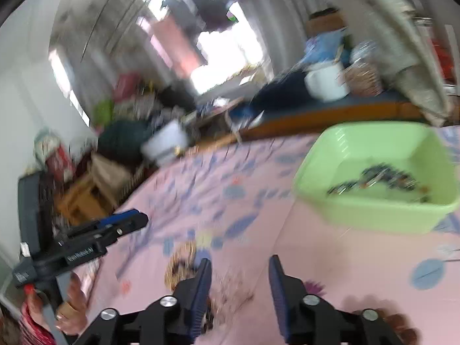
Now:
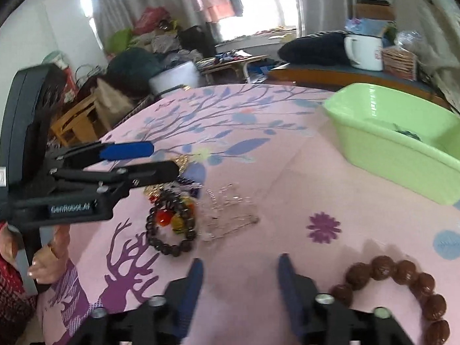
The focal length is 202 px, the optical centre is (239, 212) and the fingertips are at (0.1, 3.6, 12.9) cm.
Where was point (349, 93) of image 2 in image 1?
[320, 148]
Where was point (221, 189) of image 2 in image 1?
[226, 273]
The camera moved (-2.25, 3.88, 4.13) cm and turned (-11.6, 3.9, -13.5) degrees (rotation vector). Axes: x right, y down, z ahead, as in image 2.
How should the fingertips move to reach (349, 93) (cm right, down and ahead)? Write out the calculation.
In image 1: (320, 148)
Lens distortion: too large to triangulate
Estimated depth ≈ 18.7 cm
Right of the camera ≈ 13.4 cm
Down from the camera ≈ -14.5 cm
Offset = (right, down, depth) - fingertips = (13.4, -14.5, 18.7) - (0.1, 3.6, 12.9) = (13.3, -18.1, 5.8) cm
Between the fingers? no
